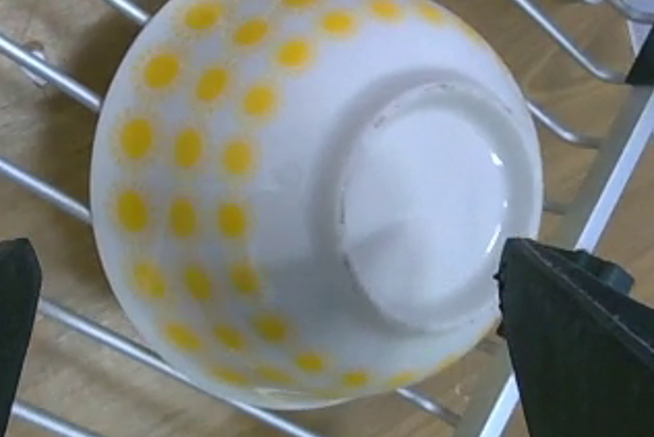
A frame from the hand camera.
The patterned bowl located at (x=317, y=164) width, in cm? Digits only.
10.6
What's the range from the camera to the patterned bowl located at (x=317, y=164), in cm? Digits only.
16.1
